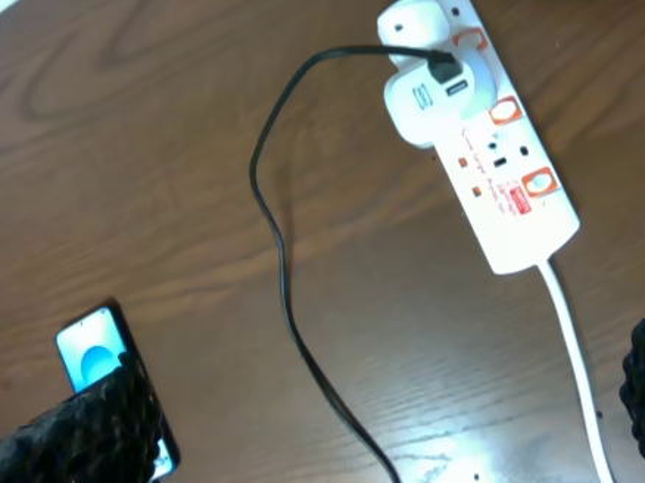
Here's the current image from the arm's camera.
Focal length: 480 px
Is the white adapter less than 10cm from where the fingers end?
No

How far is it from the fingertips to the red-rimmed switch?
Distance is 25.4cm.

